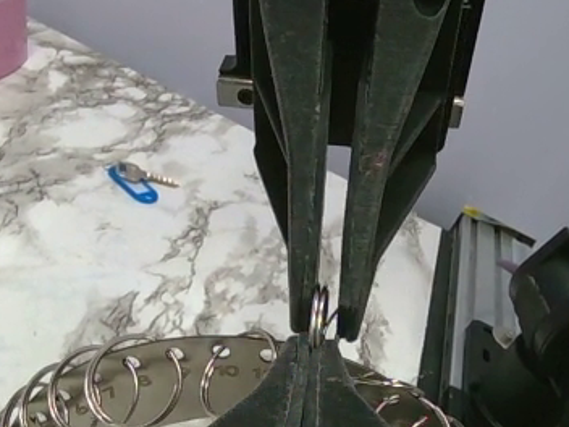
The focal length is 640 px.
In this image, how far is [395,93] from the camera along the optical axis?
14.7 cm

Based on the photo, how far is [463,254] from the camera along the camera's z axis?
0.64m

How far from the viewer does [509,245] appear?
0.70m

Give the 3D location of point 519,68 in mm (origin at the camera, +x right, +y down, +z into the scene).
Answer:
(235, -144, 628)

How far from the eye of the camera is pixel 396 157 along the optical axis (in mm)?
156

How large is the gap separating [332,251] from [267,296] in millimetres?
104

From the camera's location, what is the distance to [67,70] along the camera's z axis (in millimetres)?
636

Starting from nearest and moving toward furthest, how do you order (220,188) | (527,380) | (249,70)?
(249,70) < (527,380) < (220,188)

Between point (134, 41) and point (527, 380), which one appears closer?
point (527, 380)

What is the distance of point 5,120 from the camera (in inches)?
21.01

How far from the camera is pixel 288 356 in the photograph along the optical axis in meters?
0.13

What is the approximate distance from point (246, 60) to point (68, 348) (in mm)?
238

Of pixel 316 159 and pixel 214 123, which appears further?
pixel 214 123

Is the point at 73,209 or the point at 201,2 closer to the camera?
the point at 73,209

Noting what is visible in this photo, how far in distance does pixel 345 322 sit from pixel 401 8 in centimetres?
7.3

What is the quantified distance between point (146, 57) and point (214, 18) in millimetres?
93

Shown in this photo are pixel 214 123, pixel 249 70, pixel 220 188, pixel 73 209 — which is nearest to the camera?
pixel 249 70

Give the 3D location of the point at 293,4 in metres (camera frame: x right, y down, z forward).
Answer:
(0.002, -0.047, 0.150)

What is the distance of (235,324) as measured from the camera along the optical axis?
17.23 inches

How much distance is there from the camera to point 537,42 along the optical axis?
2.010 ft

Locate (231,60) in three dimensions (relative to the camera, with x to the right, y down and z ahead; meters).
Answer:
(-0.017, -0.050, 0.218)

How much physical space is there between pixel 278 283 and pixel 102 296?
0.448 ft
